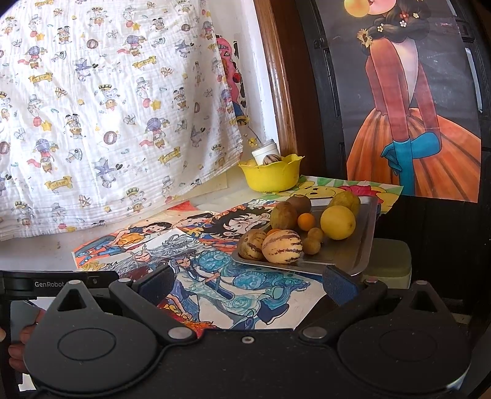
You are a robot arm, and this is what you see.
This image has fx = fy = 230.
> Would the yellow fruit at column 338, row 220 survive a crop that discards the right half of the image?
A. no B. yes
A
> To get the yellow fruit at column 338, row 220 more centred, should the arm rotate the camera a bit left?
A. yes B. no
B
